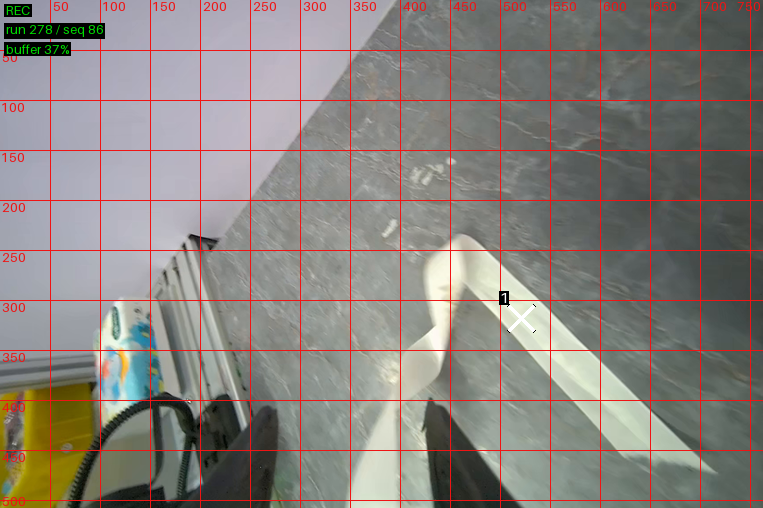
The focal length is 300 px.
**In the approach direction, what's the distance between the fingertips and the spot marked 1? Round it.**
About 9 cm.

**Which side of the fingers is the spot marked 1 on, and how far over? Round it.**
Right 11 cm.

